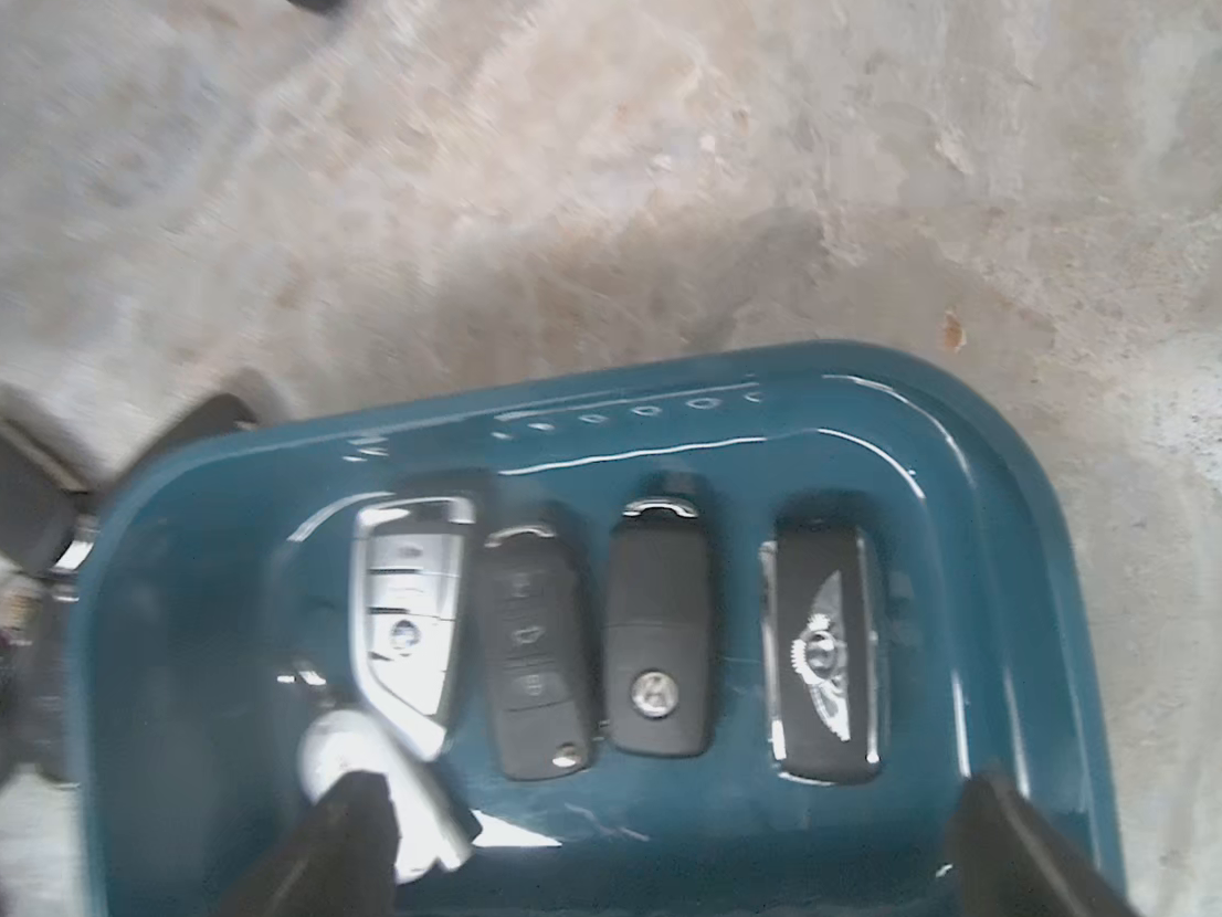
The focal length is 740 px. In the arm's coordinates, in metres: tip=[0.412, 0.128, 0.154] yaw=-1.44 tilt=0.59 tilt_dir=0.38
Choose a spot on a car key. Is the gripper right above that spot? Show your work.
Car key: at (656, 650)
Going straight down, the gripper lands at: (749, 595)
Gap right in the picture ≈ -0.026 m
Gap up in the picture ≈ -0.013 m
Picture right, in the arm's axes = (cos(yaw), sin(yaw)) = (cos(-1.44), sin(-1.44)) = (0.130, -0.991)
Picture up, in the arm's axes = (-sin(yaw), cos(yaw)) = (0.991, 0.130)
Move = gap right × picture right + gap up × picture up = -0.026 × (0.130, -0.991) + (-0.013) × (0.991, 0.130) = (-0.016, 0.024) m
New position = tip + move = (0.412, 0.128) + (-0.016, 0.024) = (0.396, 0.152) m
Length of the move = √((-0.016)² + 0.024²) = 0.029 m
Lined up (within 0.02 m)? 0.029 ≥ 0.02, so no
